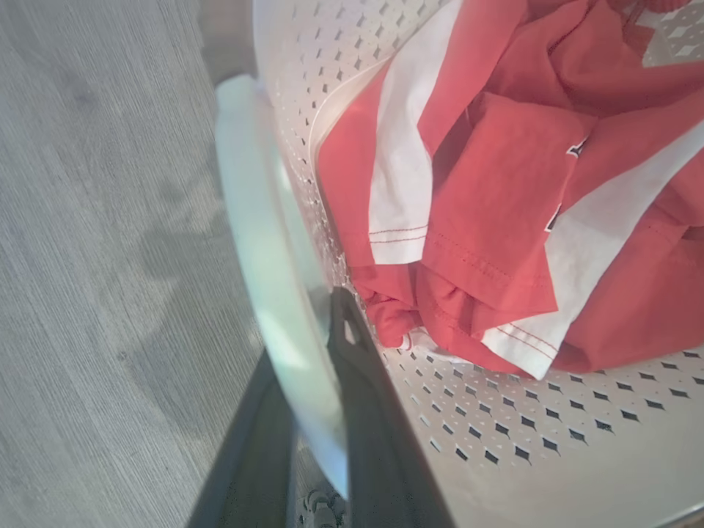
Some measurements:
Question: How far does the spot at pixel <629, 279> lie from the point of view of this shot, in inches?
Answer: About 7.2 in.

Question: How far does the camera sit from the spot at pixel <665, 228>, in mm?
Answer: About 178 mm.

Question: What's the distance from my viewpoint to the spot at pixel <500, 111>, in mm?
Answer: About 166 mm.

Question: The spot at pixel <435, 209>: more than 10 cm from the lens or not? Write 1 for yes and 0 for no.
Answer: 1

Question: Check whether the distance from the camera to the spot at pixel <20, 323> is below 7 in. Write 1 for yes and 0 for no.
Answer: 0

